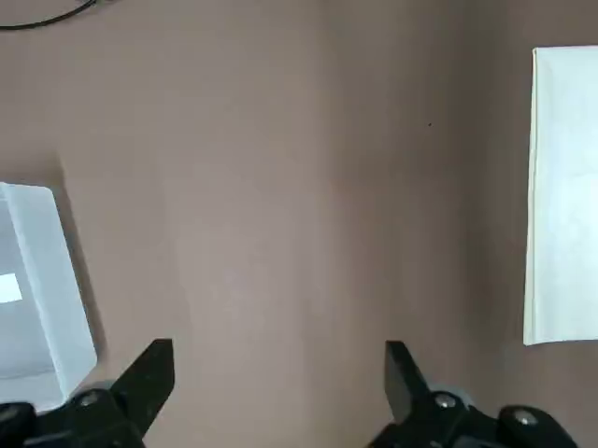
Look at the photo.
Q: distance between the surface at (97, 35) and the surface at (466, 215)? Give it in centimeters.
62.9 cm
How far is it from the surface at (325, 212) over to the surface at (117, 337)? Give it in centimeters.
40.5 cm
Quick one: depth of the surface at (97, 35)? Give it in centimeters.
53.6 cm
Report the depth value at the surface at (117, 337). Give it in centimeters.
60.2 cm
what is distance between the surface at (321, 297) and the surface at (246, 90)
Give it in centimeters.
34.6 cm
Depth reading at the surface at (246, 90)? Give it in centimeters.
54.8 cm
Does the surface at (325, 212) lie beyond 30 cm of the camera? Write 1 for yes and 0 for no.
1
